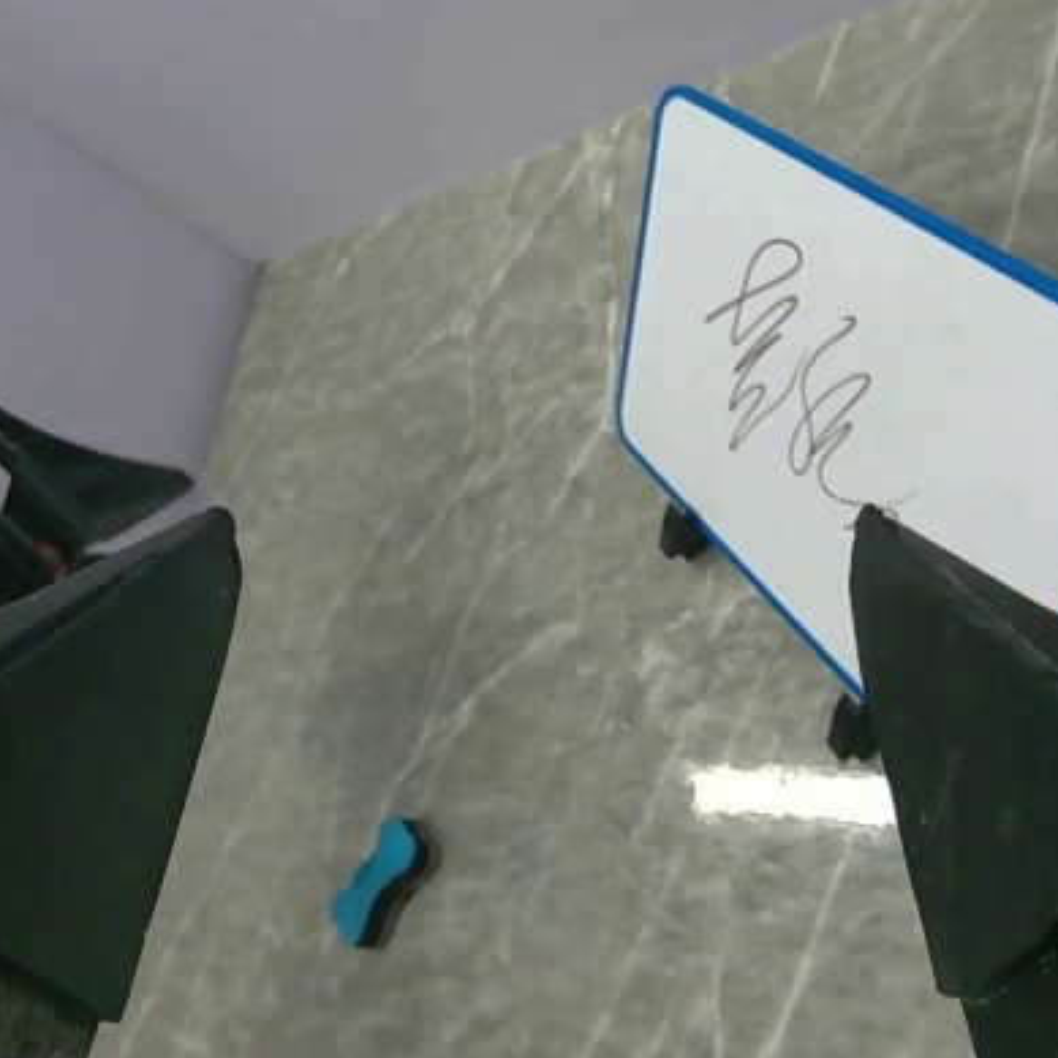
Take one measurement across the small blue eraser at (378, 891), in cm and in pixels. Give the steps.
Actual span ~ 7.9 cm
Edge pixels: (345, 941), (424, 824)
Apparent span = sqrt((424 - 345)**2 + (941 - 824)**2) = 141 px
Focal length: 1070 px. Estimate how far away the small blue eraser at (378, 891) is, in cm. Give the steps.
Depth = focal length * actual span / apparent span = 1070 * 7.9 / 141 = 60.0 cm
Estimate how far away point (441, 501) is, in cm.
74.2
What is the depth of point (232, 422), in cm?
97.9
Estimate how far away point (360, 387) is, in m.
0.869
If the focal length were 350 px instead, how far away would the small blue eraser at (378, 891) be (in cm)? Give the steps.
Depth = focal length * actual span / apparent span = 350 * 7.9 / 141 = 19.6 cm
